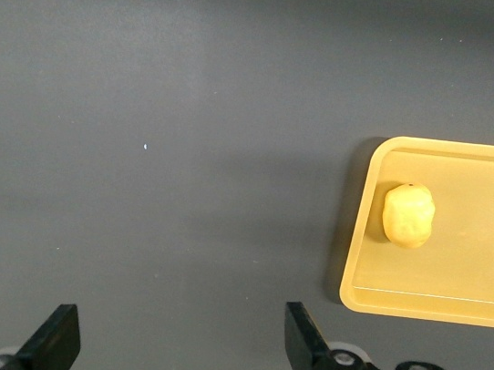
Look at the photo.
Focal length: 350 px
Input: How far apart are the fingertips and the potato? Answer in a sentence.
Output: It's 39.8 centimeters.
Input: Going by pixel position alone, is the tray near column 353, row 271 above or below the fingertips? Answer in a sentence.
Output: In the picture, the tray near column 353, row 271 is above the fingertips.
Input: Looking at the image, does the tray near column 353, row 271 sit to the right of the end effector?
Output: yes
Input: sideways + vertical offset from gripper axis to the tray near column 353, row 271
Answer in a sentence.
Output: It's 22.3 centimeters right and 8.1 centimeters down.
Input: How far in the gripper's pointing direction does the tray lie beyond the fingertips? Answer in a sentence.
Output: The tray is 33.7 centimeters ahead.
